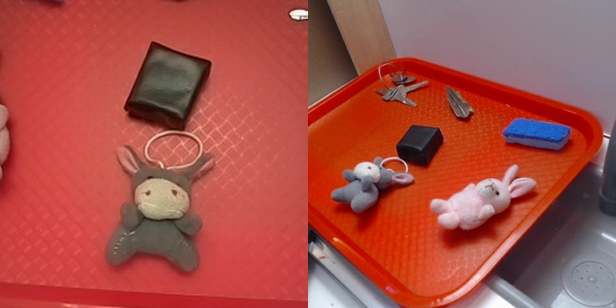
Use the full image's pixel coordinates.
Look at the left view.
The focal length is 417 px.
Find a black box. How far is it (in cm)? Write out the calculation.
Pixel: (167, 83)
Edge pixels: (152, 122), (181, 54)
Size in pixels = √((181 - 152)² + (122 - 54)²) = 74 px
Actual size ≈ 4.9 cm
Depth = focal length · actual size / size in pixels = 417 · 4.9 / 74 = 27.6 cm
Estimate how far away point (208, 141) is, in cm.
29.1
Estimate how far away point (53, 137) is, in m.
0.296
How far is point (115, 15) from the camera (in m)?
0.302
